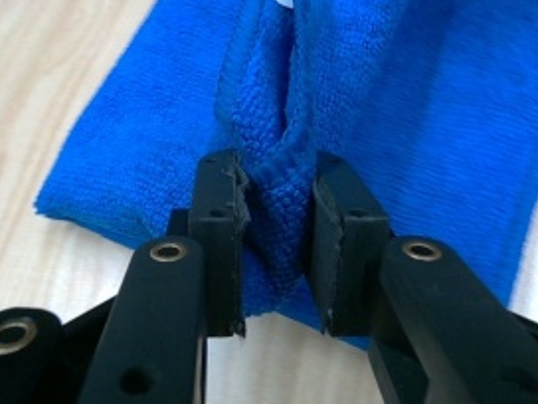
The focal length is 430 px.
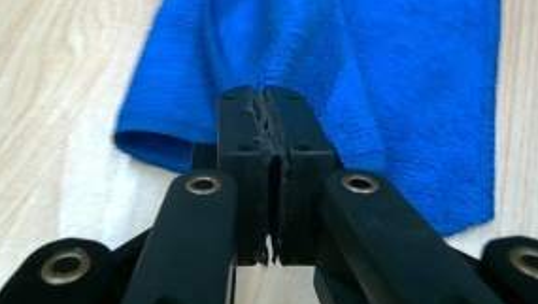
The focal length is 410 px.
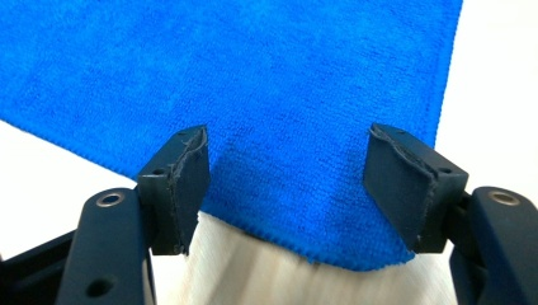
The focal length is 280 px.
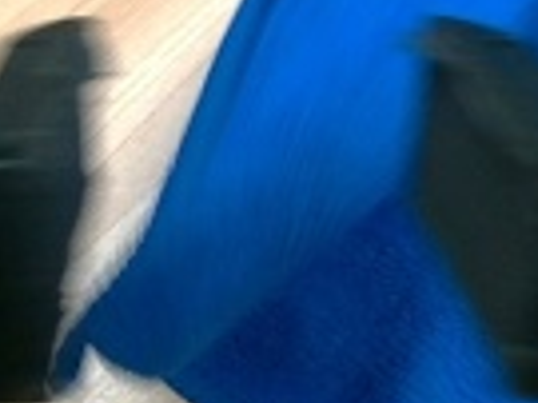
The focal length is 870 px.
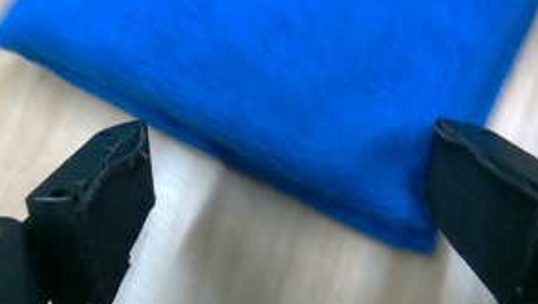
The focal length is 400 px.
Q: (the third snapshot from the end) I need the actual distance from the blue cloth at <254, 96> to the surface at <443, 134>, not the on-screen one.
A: Around 8.2 centimetres
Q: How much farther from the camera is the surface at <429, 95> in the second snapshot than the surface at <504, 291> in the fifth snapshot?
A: 7.6 centimetres
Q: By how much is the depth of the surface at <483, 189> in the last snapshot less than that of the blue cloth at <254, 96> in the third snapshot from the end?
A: 4.3 centimetres
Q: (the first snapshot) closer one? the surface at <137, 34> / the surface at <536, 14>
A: The surface at <536, 14>
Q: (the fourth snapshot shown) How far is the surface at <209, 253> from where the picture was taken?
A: Around 15.7 centimetres
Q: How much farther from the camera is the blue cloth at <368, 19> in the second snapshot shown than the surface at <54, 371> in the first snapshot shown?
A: 10.9 centimetres
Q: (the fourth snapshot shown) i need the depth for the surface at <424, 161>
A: Around 10.3 centimetres
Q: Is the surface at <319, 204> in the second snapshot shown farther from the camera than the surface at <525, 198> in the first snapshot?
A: No
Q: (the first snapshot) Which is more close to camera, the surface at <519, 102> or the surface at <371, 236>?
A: The surface at <371, 236>
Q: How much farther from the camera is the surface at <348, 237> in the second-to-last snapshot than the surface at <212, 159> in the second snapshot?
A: 8.0 centimetres
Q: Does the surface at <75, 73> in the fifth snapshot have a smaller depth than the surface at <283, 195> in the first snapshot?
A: No
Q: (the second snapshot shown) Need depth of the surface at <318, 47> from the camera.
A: Around 14.2 centimetres
